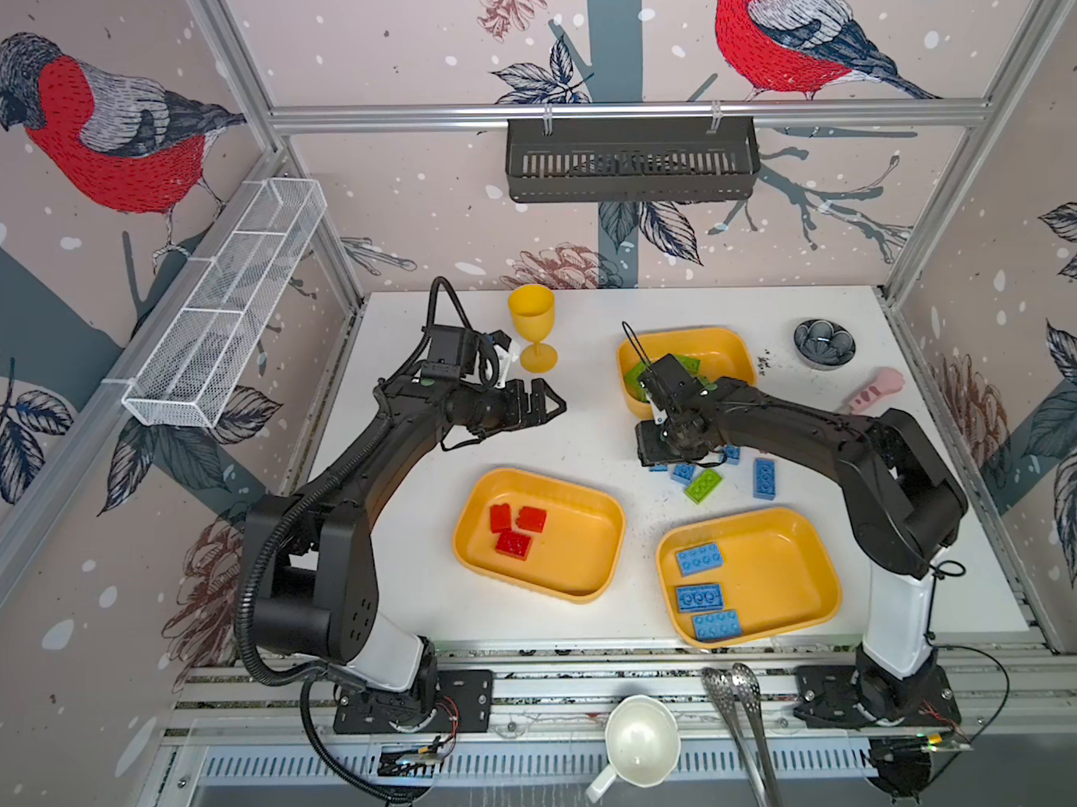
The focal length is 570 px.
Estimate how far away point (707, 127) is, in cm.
95.8
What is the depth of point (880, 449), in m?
0.557
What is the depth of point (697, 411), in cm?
70.6
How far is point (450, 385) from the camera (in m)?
0.658
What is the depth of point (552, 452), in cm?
99.8
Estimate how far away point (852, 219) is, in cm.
116.7
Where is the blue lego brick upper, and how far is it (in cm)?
(710, 596), 81.4 cm
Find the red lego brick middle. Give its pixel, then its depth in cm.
(531, 519), 90.2 cm
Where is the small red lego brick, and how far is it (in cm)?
(499, 516), 91.0 cm
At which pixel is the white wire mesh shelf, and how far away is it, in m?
(285, 213), 0.949 m
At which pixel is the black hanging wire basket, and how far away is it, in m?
(546, 163), 0.972 m
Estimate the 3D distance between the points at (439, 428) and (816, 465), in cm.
40.7
